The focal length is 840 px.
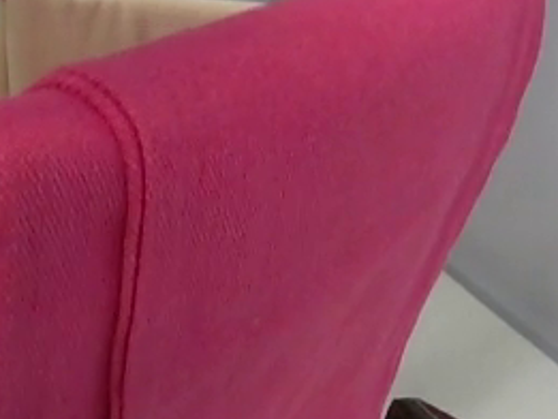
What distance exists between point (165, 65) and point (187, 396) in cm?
7.9

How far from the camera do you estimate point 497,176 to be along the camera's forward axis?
27.99 inches

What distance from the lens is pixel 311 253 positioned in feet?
0.722

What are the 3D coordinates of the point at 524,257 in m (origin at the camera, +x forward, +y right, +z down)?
(0.712, 0.196, 0.041)

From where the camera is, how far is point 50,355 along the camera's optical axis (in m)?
0.157

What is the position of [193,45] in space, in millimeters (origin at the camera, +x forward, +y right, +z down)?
(182, -19, -34)

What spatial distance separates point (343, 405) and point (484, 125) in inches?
4.54

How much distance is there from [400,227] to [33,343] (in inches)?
5.69

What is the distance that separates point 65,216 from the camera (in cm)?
14.5

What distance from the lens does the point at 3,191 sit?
0.449ft

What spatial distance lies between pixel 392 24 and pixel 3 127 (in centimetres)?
11.9

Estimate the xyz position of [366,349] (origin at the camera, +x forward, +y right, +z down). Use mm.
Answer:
(312, 32, 52)

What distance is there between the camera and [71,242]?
149 mm

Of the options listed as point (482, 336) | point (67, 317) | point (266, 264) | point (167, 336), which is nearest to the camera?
point (67, 317)

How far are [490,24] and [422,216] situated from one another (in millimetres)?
60

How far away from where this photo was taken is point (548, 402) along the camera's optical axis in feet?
2.105

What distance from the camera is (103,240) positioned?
0.505 feet

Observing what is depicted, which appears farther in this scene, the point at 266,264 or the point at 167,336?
the point at 266,264

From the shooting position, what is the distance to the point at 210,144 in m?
0.170

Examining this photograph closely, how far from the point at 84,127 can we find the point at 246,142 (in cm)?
4.1

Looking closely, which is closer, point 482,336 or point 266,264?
point 266,264

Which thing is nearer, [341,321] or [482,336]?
[341,321]

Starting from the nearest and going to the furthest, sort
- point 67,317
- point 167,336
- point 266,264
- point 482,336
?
point 67,317 < point 167,336 < point 266,264 < point 482,336
